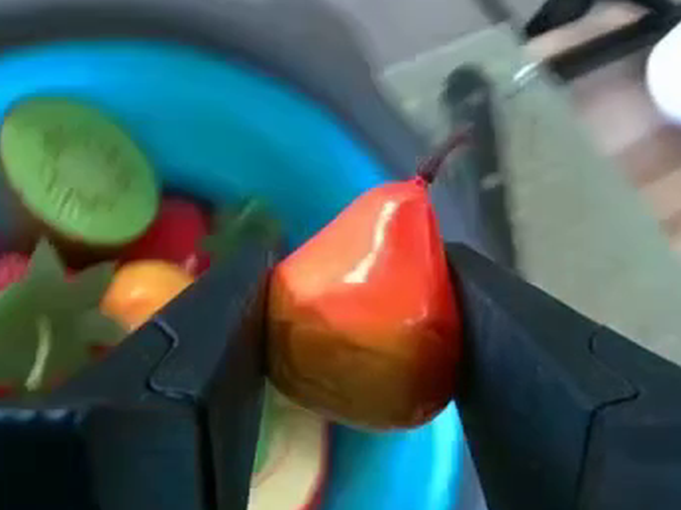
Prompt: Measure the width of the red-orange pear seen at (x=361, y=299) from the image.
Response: 2.5 cm

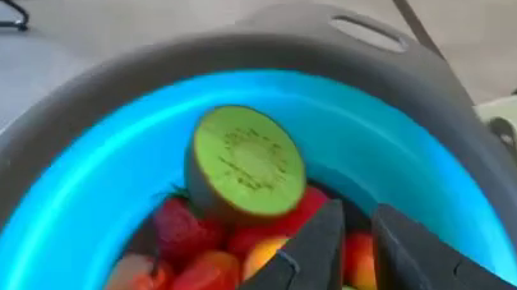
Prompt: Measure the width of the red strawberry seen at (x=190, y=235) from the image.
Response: 2.6 cm

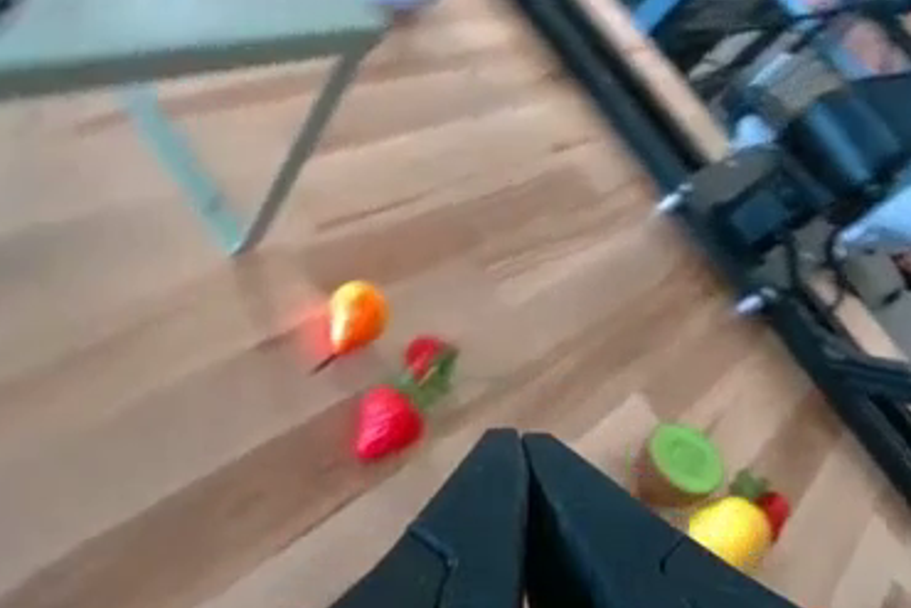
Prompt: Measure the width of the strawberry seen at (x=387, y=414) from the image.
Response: 3.0 cm

